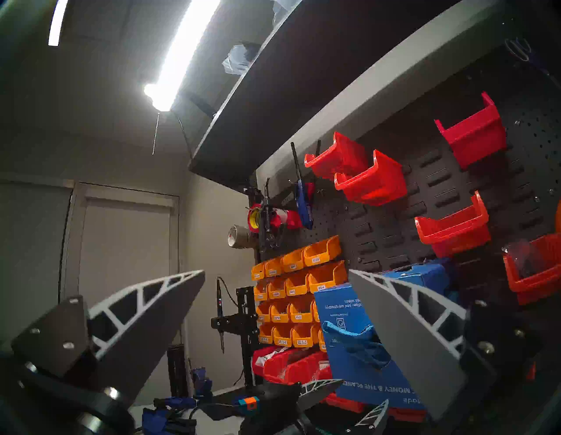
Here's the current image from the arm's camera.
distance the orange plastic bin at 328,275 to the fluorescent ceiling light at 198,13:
850 millimeters
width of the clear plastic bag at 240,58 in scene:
65 millimeters
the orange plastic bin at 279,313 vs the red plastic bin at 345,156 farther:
The orange plastic bin
